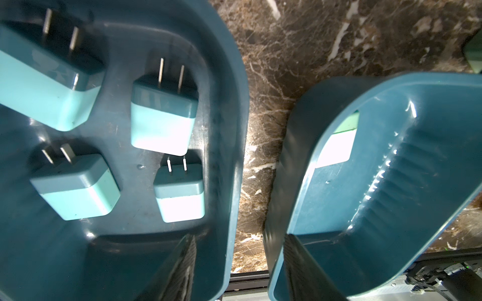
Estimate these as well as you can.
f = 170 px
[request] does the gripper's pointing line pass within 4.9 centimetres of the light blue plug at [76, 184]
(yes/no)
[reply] No.
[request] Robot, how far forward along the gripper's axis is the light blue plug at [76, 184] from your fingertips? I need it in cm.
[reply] 3.9
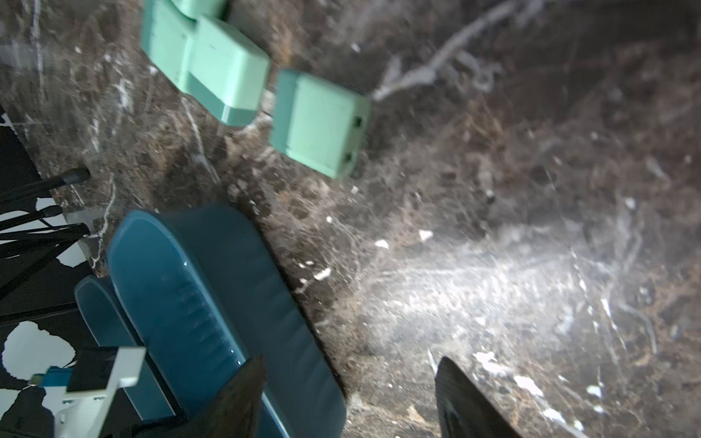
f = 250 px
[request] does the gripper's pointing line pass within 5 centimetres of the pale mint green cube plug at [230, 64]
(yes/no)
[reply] No.
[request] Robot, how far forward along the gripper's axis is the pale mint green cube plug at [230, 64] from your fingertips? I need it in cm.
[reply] 10.1
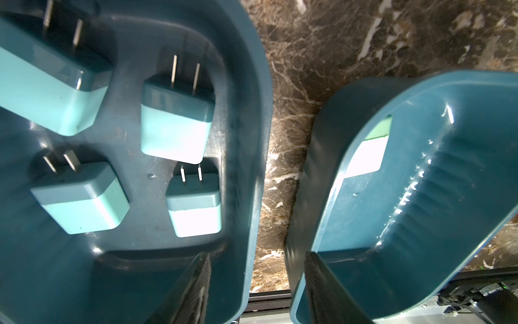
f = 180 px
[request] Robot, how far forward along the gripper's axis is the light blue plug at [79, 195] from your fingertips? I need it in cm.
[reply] 3.8
